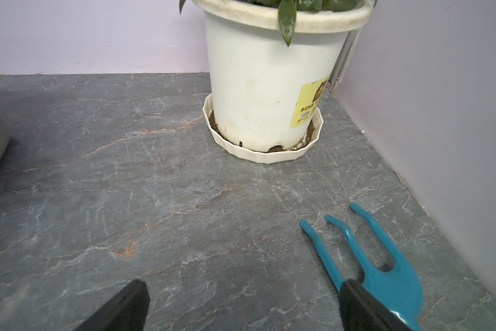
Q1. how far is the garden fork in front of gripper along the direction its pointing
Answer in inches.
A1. 1.9 inches.

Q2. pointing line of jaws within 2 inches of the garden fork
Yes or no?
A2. No.

